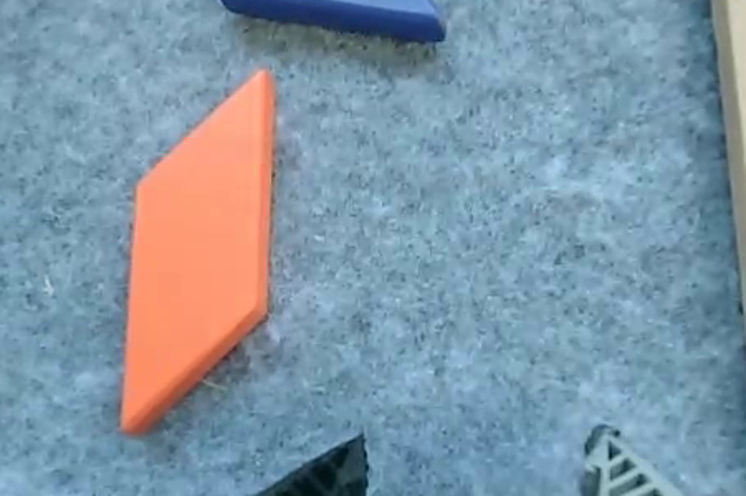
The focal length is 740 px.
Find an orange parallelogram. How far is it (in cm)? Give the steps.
Location: (202, 204)
Opposite edges: (133, 248), (268, 256)
Span in the image = √((268 - 133)² + (256 - 248)²) = 135 px
True span ≈ 2.6 cm
Distance = focal length × true span / span in the image = 740 × 2.6 / 135 = 14.3 cm
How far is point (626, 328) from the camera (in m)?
0.136
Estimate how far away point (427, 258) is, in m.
0.143
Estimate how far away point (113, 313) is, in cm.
14.9
